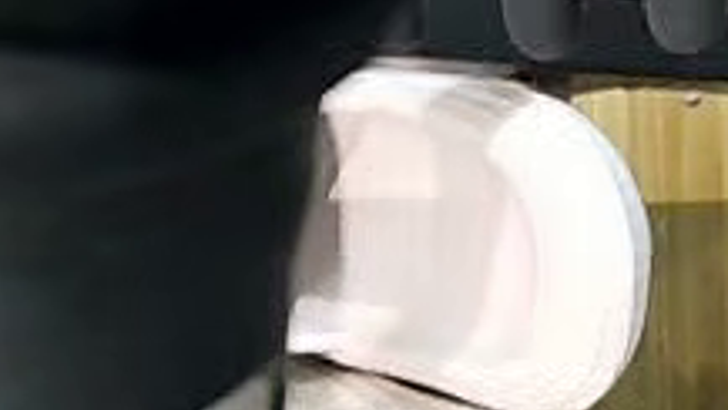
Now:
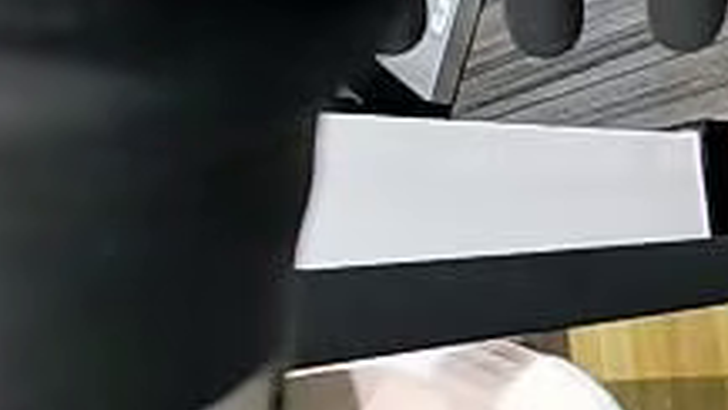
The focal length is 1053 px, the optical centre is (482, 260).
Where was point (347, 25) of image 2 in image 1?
on the gripper
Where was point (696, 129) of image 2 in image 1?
out of view
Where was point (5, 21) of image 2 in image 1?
on the gripper
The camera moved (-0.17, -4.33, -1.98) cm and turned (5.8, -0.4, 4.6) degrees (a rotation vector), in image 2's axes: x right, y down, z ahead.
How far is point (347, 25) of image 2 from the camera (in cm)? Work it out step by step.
Same point in image 1: it moves with the camera, so can't triangulate
Depth by eye ≈ 5.9 cm
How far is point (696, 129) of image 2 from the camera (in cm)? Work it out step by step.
Same point in image 1: out of view, so can't triangulate
Depth by eye ≈ 83.9 cm
